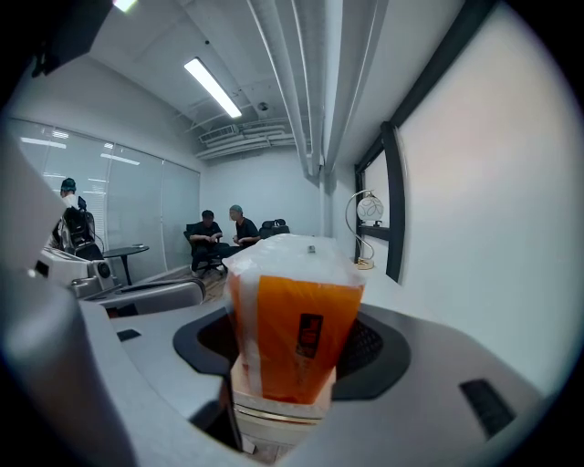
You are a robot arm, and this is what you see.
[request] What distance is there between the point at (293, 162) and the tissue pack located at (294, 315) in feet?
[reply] 10.8 feet
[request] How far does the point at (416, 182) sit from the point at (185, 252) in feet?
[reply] 13.1 feet
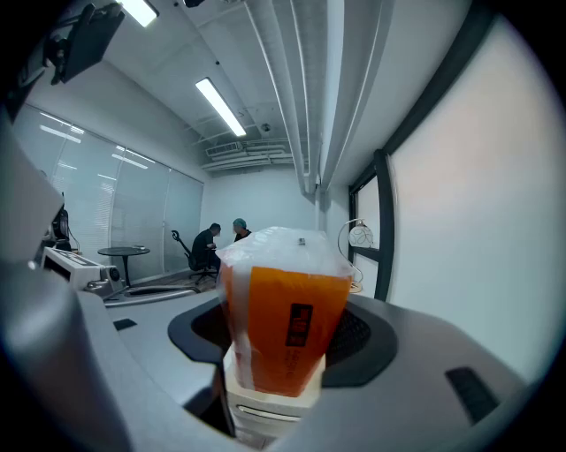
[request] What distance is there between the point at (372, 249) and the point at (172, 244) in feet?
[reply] 11.9 feet
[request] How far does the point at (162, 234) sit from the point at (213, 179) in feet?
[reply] 6.8 feet
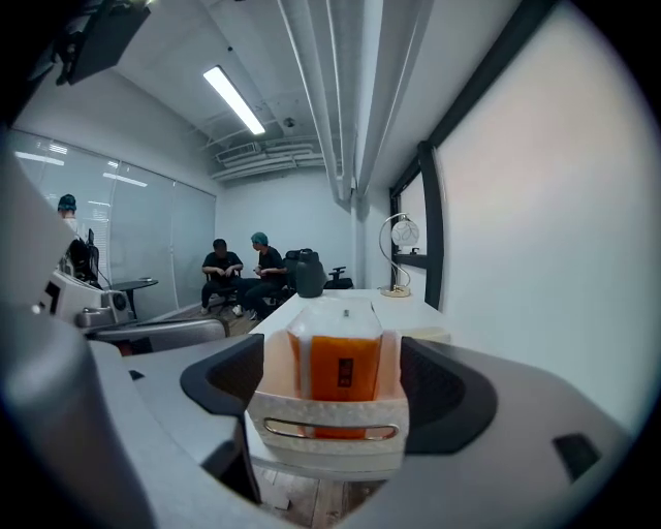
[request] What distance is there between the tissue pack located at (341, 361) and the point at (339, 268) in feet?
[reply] 8.8 feet
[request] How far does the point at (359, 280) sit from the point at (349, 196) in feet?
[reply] 5.0 feet
